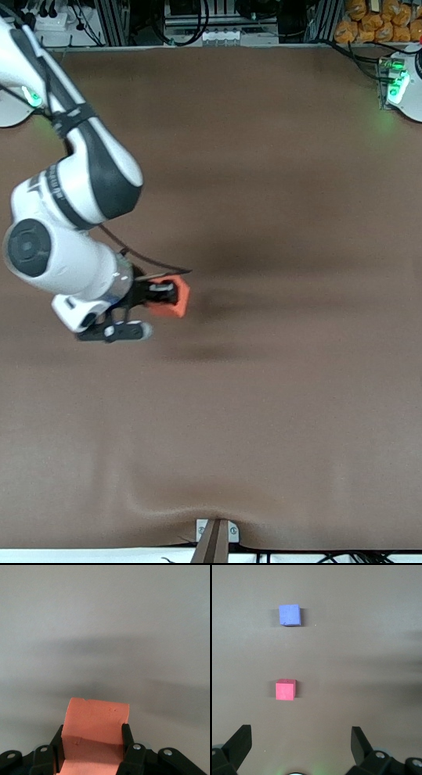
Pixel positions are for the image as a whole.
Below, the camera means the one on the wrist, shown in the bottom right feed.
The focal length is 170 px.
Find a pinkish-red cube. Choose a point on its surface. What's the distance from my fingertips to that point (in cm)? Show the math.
Where the fingertips would meet: at (301, 735), depth ≈ 16.4 cm
Pinkish-red cube: at (285, 690), depth ≈ 57.0 cm
Ahead = object depth - fingertip depth = 57.0 - 16.4 = 40.6 cm
Right of the fingertips ≈ -7.9 cm
Down from the fingertips ≈ 0.0 cm
Distance = √(ahead² + right² + down²) = √(40.6² + (-7.9)² + 0.0²) = 41.4 cm
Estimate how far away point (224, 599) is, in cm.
57.5
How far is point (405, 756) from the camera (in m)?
0.677
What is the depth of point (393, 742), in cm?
66.7
